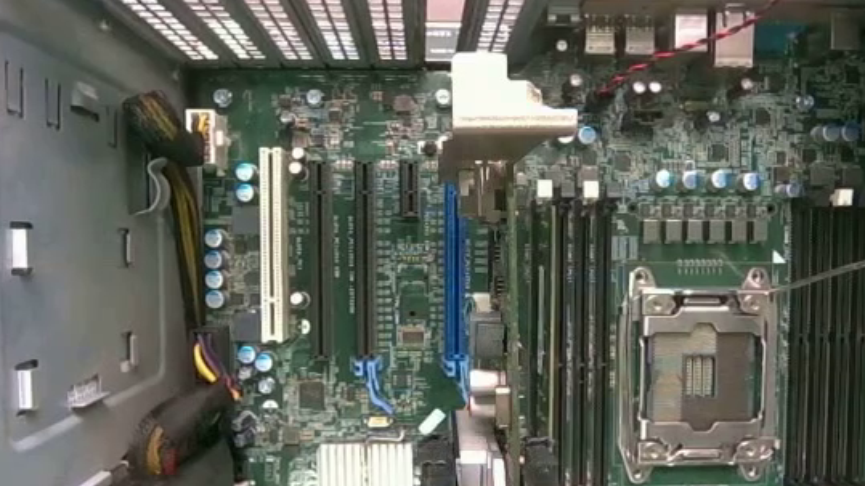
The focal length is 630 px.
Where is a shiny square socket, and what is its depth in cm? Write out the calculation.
Location: (698, 368)
Edge pixels: (697, 289), (697, 464)
Size in pixels = 464 - 289 = 175 px
Real size ≈ 8.3 cm
Distance from the camera = focal length × real size / size in pixels = 630 × 8.3 / 175 = 29.9 cm
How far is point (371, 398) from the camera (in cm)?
27.6
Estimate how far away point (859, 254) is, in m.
0.30
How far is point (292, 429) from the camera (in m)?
0.29
